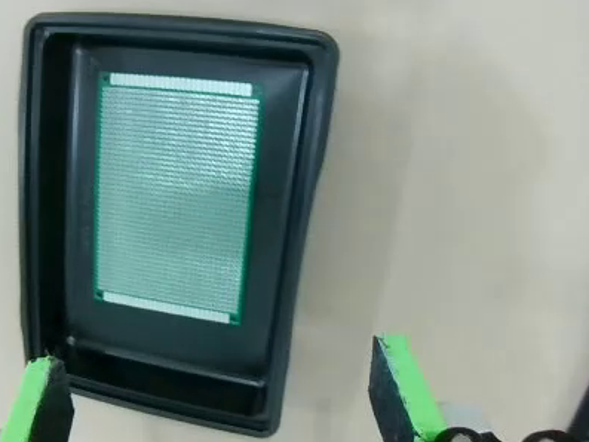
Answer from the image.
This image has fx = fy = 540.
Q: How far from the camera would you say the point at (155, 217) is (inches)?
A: 10.1
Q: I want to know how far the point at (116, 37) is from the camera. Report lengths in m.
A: 0.216
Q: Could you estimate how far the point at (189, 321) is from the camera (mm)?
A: 269
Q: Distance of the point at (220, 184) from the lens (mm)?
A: 248
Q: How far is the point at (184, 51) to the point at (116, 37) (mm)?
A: 32
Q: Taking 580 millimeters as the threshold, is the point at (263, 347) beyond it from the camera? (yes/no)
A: No.
